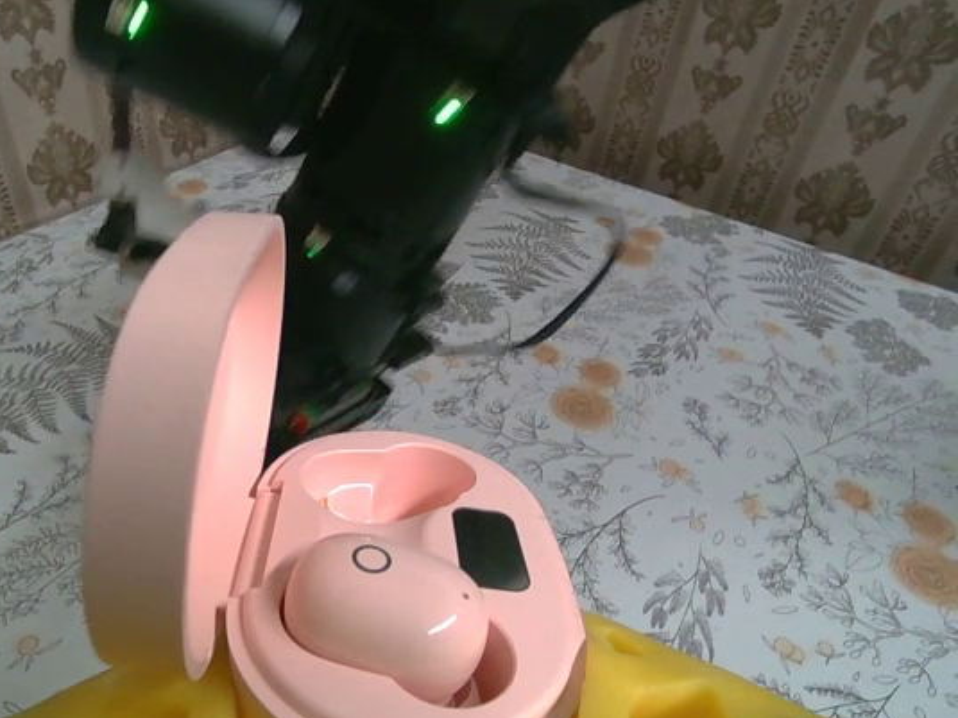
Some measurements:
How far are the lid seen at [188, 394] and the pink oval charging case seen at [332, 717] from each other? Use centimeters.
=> 3.2 centimeters
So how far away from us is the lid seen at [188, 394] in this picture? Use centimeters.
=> 5.1 centimeters
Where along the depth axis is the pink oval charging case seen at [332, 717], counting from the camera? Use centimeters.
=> 6.2 centimeters
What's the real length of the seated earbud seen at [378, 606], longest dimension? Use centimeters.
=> 2.1 centimeters
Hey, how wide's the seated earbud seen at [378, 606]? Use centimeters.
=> 1.3 centimeters
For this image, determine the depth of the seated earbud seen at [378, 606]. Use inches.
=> 2.6 inches
